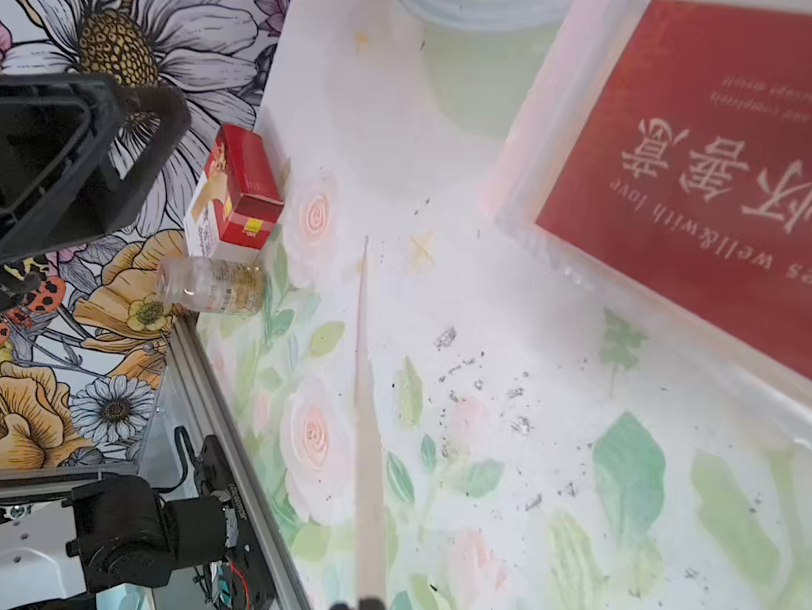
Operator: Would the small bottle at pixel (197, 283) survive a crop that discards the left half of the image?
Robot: No
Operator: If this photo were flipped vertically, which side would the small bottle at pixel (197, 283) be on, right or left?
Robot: Left
